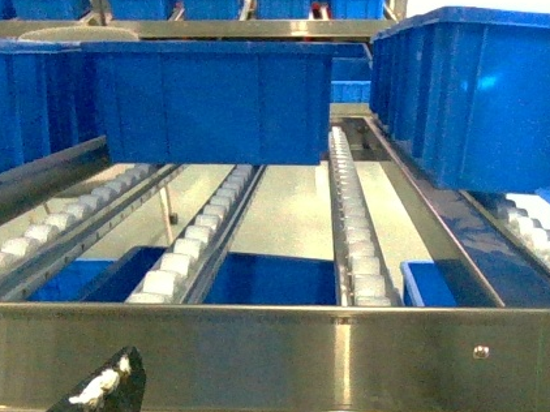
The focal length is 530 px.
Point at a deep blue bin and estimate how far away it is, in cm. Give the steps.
Position in the image: (248, 102)
Edges: (97, 103), (329, 103)
Size in pixels = 329 - 97 = 232 px
Physical size: about 32.5 cm
Distance = focal length * physical size / size in pixels = 530 * 32.5 / 232 = 74.2 cm
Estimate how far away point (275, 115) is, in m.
0.73
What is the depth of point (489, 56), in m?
0.48
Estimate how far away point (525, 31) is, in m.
0.47
